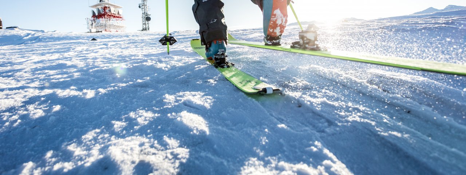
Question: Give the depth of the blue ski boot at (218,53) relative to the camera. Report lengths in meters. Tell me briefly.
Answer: About 1.40 metres.

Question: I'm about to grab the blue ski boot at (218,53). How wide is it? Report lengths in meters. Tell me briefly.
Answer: About 0.13 metres across.

